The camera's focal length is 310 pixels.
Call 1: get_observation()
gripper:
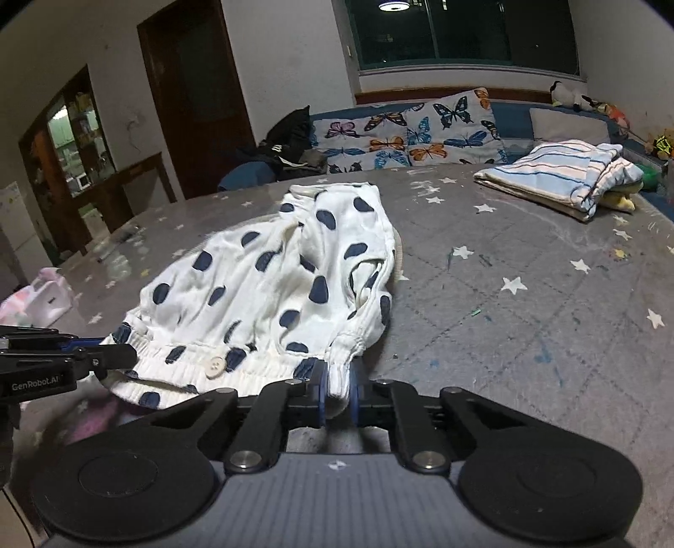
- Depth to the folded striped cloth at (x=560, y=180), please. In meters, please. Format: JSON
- {"answer_m": 0.32}
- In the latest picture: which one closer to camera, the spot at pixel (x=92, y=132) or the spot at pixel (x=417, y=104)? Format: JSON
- {"answer": "spot at pixel (x=417, y=104)"}
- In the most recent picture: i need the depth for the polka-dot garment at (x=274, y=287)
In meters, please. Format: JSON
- {"answer_m": 0.23}
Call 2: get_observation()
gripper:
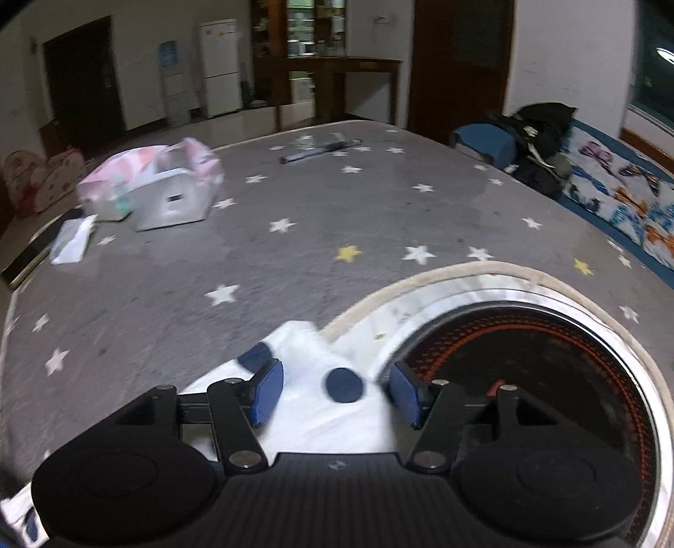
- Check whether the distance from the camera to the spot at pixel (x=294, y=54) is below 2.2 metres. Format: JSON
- {"answer": false}
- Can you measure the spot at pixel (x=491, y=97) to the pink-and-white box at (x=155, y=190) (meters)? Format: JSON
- {"answer_m": 2.31}
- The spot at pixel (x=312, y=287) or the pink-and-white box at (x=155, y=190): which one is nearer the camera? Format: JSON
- {"answer": "spot at pixel (x=312, y=287)"}
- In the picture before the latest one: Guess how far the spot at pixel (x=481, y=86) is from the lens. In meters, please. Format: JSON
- {"answer_m": 1.89}
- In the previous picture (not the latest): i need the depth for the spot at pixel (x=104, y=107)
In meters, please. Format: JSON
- {"answer_m": 2.05}
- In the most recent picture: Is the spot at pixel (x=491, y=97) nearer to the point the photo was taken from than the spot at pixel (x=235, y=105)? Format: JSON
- {"answer": true}
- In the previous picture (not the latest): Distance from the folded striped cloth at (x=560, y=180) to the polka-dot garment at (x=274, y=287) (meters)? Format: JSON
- {"answer_m": 0.39}
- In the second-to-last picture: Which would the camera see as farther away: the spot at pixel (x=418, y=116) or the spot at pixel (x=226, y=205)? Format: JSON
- {"answer": "spot at pixel (x=418, y=116)"}
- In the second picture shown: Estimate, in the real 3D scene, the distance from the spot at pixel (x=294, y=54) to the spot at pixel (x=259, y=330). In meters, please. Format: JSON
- {"answer_m": 4.94}
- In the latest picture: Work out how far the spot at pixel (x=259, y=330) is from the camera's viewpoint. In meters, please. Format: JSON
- {"answer_m": 0.20}
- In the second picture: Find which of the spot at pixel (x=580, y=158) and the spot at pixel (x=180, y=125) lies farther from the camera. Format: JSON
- {"answer": "spot at pixel (x=180, y=125)"}
